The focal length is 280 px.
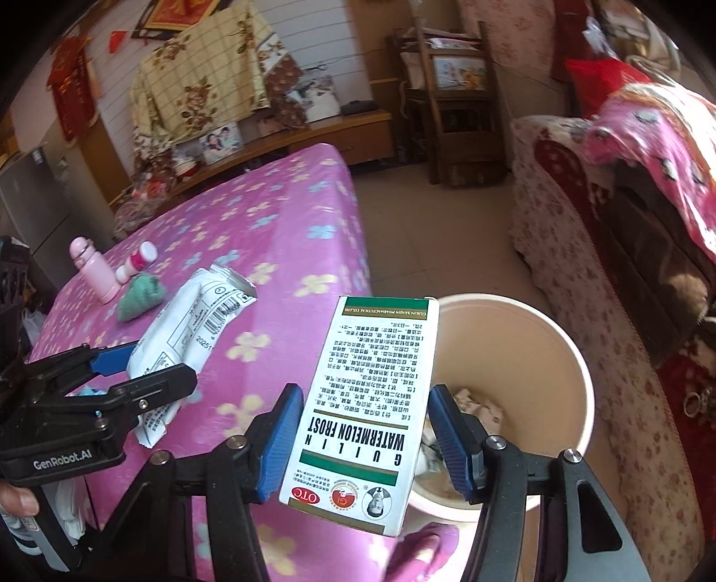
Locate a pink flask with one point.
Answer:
[93, 268]

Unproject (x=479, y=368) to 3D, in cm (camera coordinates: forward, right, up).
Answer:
(41.5, 19.1, -8.6)

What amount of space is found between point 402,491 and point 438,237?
1.042 m

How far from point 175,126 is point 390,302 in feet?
6.223

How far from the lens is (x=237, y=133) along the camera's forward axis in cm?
123.6

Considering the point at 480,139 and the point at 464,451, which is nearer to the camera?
the point at 464,451

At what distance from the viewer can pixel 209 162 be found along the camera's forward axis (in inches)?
50.09

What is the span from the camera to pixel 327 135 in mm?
1198

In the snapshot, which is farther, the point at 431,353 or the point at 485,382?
the point at 485,382

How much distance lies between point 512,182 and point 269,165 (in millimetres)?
1240

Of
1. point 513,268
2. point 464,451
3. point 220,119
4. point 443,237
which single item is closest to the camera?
point 464,451

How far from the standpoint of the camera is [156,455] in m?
0.062

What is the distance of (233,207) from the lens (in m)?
0.508

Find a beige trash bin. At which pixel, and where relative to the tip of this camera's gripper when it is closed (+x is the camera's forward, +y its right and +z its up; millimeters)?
(537,349), offset (179, 229, -9)

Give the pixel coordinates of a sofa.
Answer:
[603, 268]

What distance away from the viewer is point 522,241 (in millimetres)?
774

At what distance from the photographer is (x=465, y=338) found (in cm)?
37.1

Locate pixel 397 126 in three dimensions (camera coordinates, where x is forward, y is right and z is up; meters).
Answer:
(1.394, 0.214, 1.160)

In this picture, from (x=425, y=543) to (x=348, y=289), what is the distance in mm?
319

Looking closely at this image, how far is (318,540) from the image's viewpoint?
13.1cm
